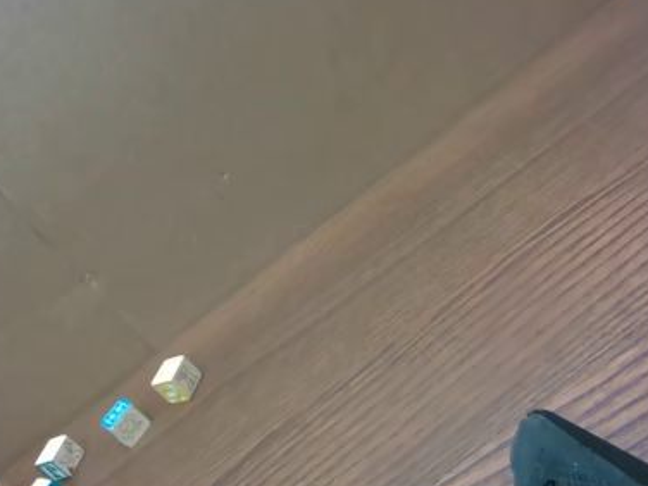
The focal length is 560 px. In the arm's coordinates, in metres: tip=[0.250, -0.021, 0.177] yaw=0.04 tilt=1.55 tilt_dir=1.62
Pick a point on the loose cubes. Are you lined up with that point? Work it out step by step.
Loose cubes: pixel (174, 380)
Spot straight below the gripper: below the image
Offset right in the image: about -0.222 m
Offset up in the image: about 0.335 m
Image right, in the arm's axes = (cos(yaw), sin(yaw)) = (cos(0.04), sin(0.04)) = (0.999, 0.040)
Image up, in the arm's axes = (-sin(yaw), cos(yaw)) = (-0.040, 0.999)
Move = offset right * image right + offset up * image up = -0.222 * (0.999, 0.040) + 0.335 * (-0.040, 0.999) = (-0.235, 0.326) m
Goal = tip + move = (0.250, -0.021) + (-0.235, 0.326) = (0.015, 0.305) m
Length of the move = sqrt((-0.235)^2 + 0.326^2) = 0.402 m
Lined up (within 0.02 m)? 0.402 >= 0.02, so no
